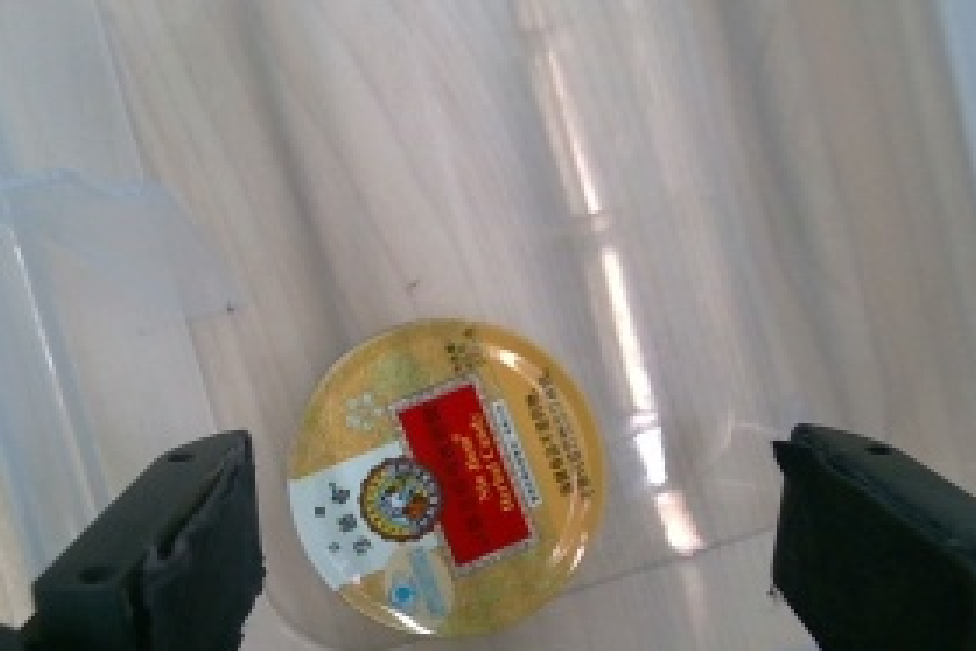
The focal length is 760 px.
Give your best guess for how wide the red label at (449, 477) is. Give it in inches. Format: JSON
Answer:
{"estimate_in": 0.6}
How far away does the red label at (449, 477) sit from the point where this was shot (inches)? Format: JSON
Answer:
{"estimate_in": 6.4}
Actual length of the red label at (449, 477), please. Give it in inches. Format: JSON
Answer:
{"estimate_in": 1.4}
